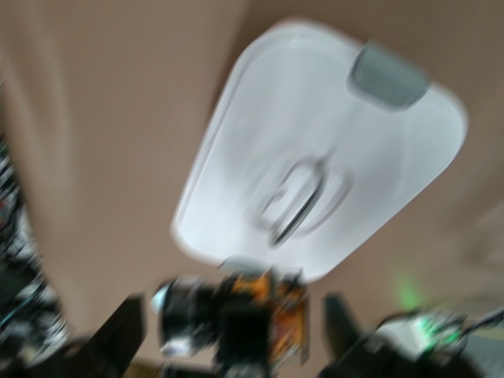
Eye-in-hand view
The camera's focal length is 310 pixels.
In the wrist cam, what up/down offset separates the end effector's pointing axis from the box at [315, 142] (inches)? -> 3.6 in up
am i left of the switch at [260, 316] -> Yes
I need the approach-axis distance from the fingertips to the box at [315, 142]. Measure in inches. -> Roughly 5.5 in
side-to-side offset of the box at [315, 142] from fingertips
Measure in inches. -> 2.8 in to the right
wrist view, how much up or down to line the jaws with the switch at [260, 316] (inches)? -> 0.2 in down
